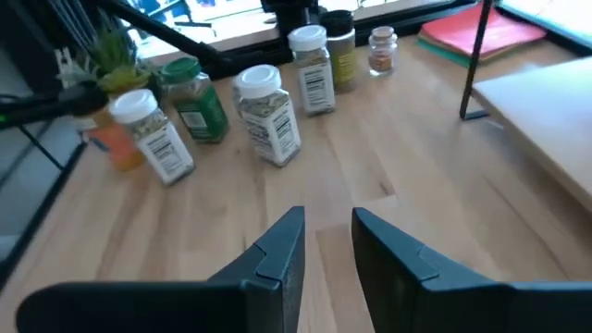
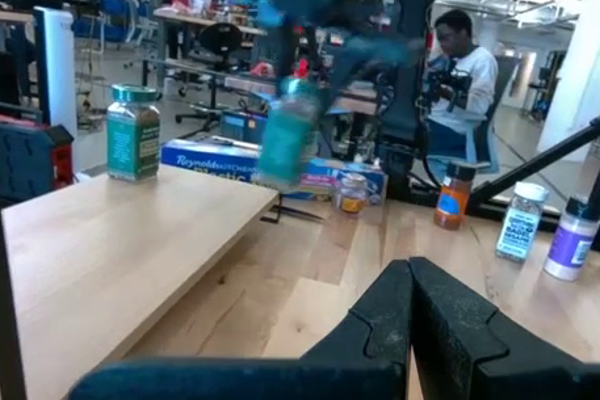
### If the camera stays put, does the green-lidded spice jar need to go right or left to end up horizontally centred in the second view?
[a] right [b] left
a

